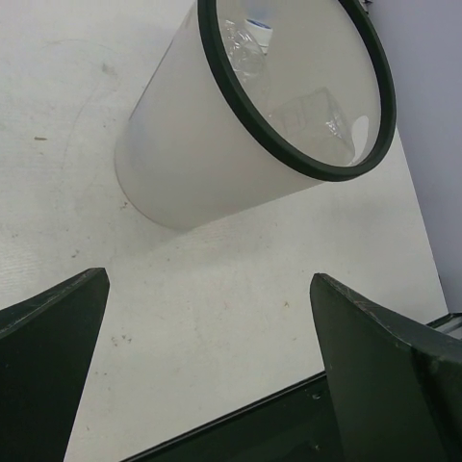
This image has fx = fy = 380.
How far does the TCP still need to travel forward to reach the level of the white cap (cm)? Leave out the unit.
Answer:
24.5
The white cap, left or right of the fingertips, and how much (cm)? Leave out the unit. Use signs: + is right.
Answer:
+3.6
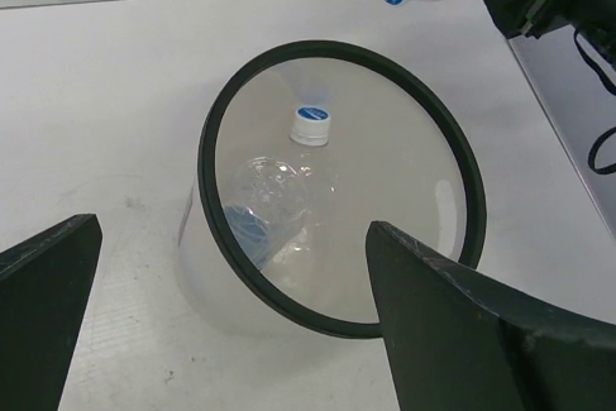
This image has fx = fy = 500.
How far does the TCP still need to travel forward to reach the level of the white cap @ column 310, row 123 (cm)? Leave out the unit.
Answer:
19.6
The white cap @ column 310, row 123, left or right of the fingertips, and how much (cm)? Leave out the unit. Count right as positive.
Answer:
+5.1
